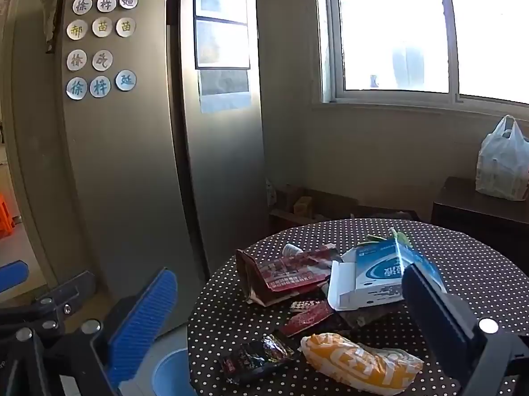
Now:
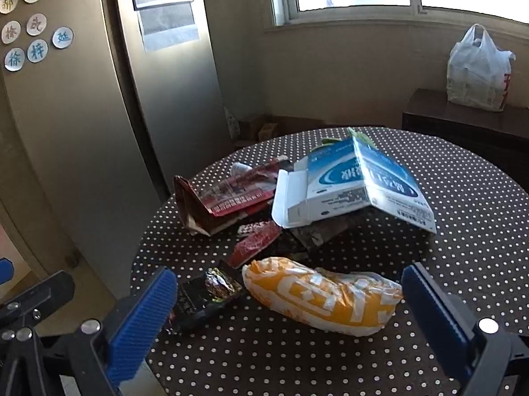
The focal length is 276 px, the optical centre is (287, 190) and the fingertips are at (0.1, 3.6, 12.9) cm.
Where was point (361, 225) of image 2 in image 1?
[393, 312]
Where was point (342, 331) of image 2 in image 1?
[374, 391]
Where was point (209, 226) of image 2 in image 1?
[266, 298]
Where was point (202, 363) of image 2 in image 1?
out of view
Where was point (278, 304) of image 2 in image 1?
[327, 368]
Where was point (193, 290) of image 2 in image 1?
[252, 350]
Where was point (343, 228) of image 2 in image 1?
[381, 314]
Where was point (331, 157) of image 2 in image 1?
[376, 254]
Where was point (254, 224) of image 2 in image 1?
[305, 301]
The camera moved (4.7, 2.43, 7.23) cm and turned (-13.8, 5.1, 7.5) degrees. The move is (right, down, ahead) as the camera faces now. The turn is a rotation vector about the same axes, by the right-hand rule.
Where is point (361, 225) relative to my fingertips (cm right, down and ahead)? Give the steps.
Match in image 1: (393, 312)
Lens distortion: too large to triangulate
Depth by eye ≈ 33.0 cm
Right of the camera ≈ 9.1 cm
Down from the camera ≈ 4.3 cm
From the fingertips = (right, down, depth) − fingertips = (9.1, 4.3, 33.0) − (0.1, 3.6, 12.9) = (9.0, 0.7, 20.1) cm
Is that point where the fingertips would close? no
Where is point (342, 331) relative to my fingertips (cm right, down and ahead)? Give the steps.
Match in image 1: (374, 391)
Lens distortion: too large to triangulate
Depth by eye ≈ 20.0 cm
Right of the camera ≈ 4.5 cm
Down from the camera ≈ 11.5 cm
From the fingertips = (right, down, depth) − fingertips = (4.5, 11.5, 20.0) − (0.1, 3.6, 12.9) = (4.4, 7.9, 7.1) cm
Is that point where the fingertips would close? no
